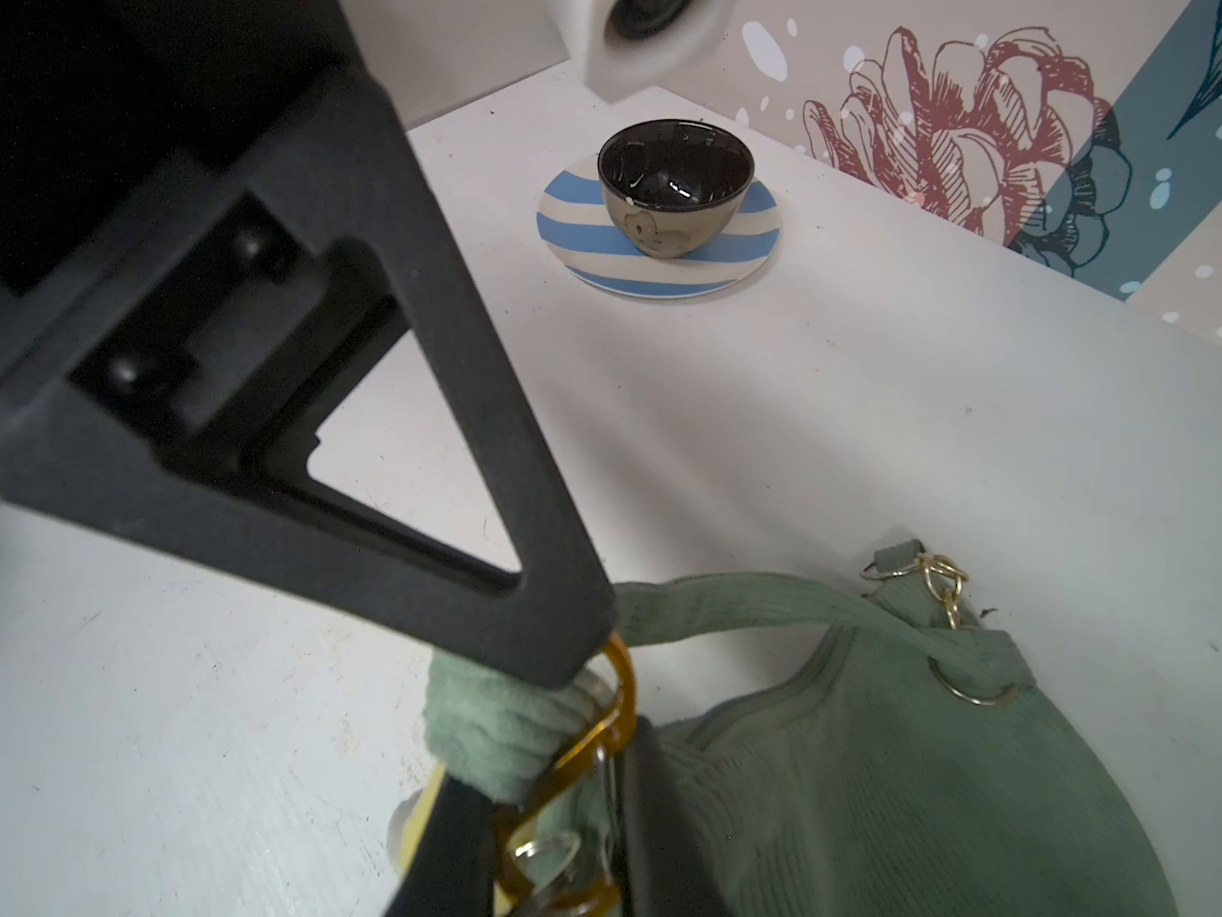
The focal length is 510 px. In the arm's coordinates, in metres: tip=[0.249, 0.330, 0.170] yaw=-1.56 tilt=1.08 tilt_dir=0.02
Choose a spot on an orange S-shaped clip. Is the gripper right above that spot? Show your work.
Orange S-shaped clip: pixel (611, 733)
Going straight down, the gripper lands at: (558, 746)
Gap right in the image ≈ 0.009 m
Gap up in the image ≈ 0.000 m
Image right, in the arm's axes = (cos(yaw), sin(yaw)) = (cos(-1.56), sin(-1.56)) = (0.011, -1.000)
Image up, in the arm's axes = (-sin(yaw), cos(yaw)) = (1.000, 0.011)
Move = gap right × image right + gap up × image up = 0.009 × (0.011, -1.000) + 0.000 × (1.000, 0.011) = (0.000, -0.009) m
Target = tip + move = (0.249, 0.330) + (0.000, -0.009) = (0.249, 0.321) m
Length of the move = √(0.000² + (-0.009)²) = 0.009 m
Lined up (within 0.02 m)? 0.009 < 0.02, so yes
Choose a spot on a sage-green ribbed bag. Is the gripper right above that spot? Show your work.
Sage-green ribbed bag: pixel (1003, 838)
Going straight down, the gripper lands at: (558, 746)
Gap right in the image ≈ 0.169 m
Gap up in the image ≈ -0.012 m
Image right, in the arm's axes = (cos(yaw), sin(yaw)) = (cos(-1.56), sin(-1.56)) = (0.011, -1.000)
Image up, in the arm's axes = (-sin(yaw), cos(yaw)) = (1.000, 0.011)
Move = gap right × image right + gap up × image up = 0.169 × (0.011, -1.000) + (-0.012) × (1.000, 0.011) = (-0.010, -0.169) m
Target = tip + move = (0.249, 0.330) + (-0.010, -0.169) = (0.239, 0.161) m
Length of the move = √((-0.010)² + (-0.169)²) = 0.169 m
Lined up (within 0.02 m)? 0.169 ≥ 0.02, so no
